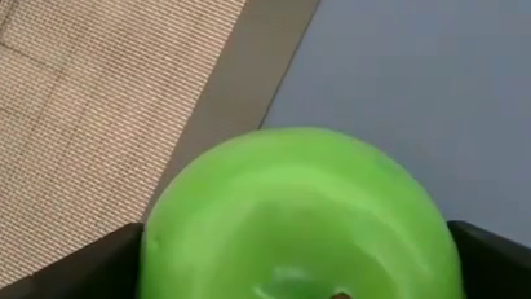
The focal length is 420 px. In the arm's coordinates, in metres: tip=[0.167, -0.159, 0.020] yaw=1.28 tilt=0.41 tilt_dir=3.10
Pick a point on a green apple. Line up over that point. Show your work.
Green apple: at (302, 260)
Going straight down, the gripper lands at: (293, 236)
Gap right in the picture ≈ 0.002 m
Gap up in the picture ≈ 0.000 m
Picture right, in the arm's axes = (cos(yaw), sin(yaw)) = (cos(1.28), sin(1.28)) = (0.287, 0.958)
Picture up, in the arm's axes = (-sin(yaw), cos(yaw)) = (-0.958, 0.287)
Move = gap right × picture right + gap up × picture up = 0.002 × (0.287, 0.958) + 0.000 × (-0.958, 0.287) = (0.001, 0.002) m
Target = tip + move = (0.167, -0.159) + (0.001, 0.002) = (0.168, -0.157) m
Distance to move = √(0.001² + 0.002²) = 0.002 m
Already lined up (within 0.02 m)? 0.002 < 0.02, so yes
